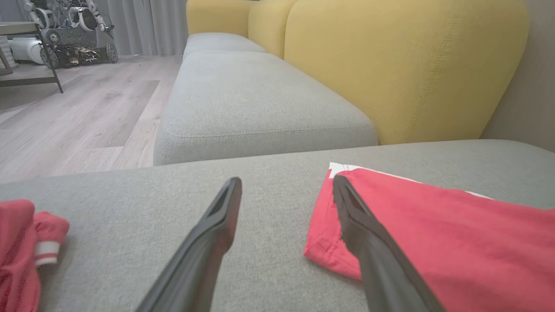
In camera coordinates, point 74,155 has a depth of 99.8 centimeters.
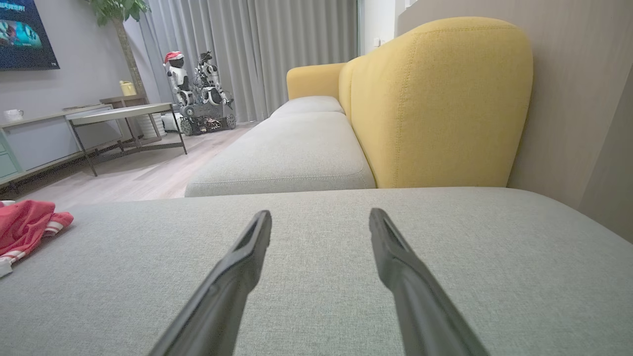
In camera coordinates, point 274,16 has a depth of 321.0 centimeters.
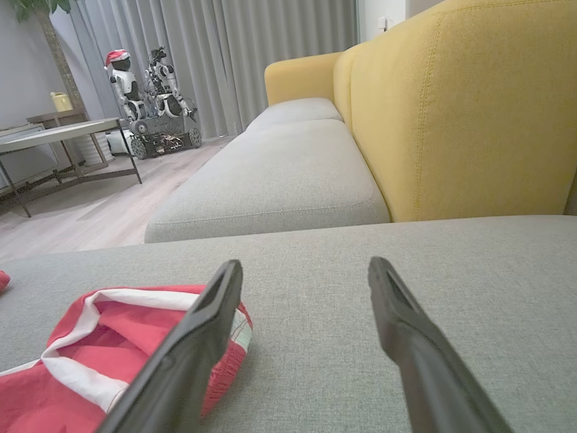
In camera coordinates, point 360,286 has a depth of 32.4 centimeters.
